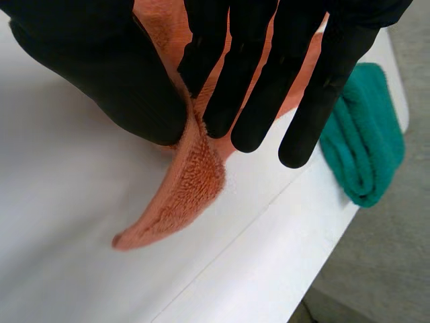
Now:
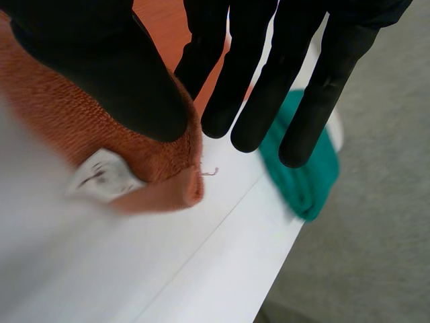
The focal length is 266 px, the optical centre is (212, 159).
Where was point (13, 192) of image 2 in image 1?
[81, 156]
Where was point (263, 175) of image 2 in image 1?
[318, 155]
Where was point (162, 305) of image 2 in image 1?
[212, 276]
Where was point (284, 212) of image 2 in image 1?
[338, 196]
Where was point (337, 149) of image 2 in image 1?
[403, 132]
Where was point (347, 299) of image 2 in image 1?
[398, 295]
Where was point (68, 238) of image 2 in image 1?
[128, 203]
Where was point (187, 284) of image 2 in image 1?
[236, 259]
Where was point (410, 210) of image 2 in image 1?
out of view
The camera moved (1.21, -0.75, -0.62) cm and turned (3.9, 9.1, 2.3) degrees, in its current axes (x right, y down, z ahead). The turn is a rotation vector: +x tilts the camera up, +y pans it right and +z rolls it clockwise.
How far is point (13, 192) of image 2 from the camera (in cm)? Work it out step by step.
In image 1: (81, 156)
Lens distortion: small
Corrected for the turn = (81, 156) rotated by (-3.9, -9.1, -2.3) degrees = (23, 181)
Parallax in y = 181 - 192 = -11 px
Pixels from centre = 181 - 159 = 22 px
Depth = (focal length * move down - pixels from centre * move ahead) / parallax = (266 * (-0.75) - 22 * (-0.62)) / (-11) = (-199.5 - (-13.64)) / (-11) = -185.86 / (-11) = 16.9 cm
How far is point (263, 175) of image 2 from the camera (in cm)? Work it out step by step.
In image 1: (318, 155)
Lens distortion: small
Corrected for the turn = (318, 155) rotated by (-3.9, -9.1, -2.3) degrees = (272, 170)
Parallax in x = 272 - 263 = 9 px, too small to triangulate
Depth by eye: about 38.6 cm
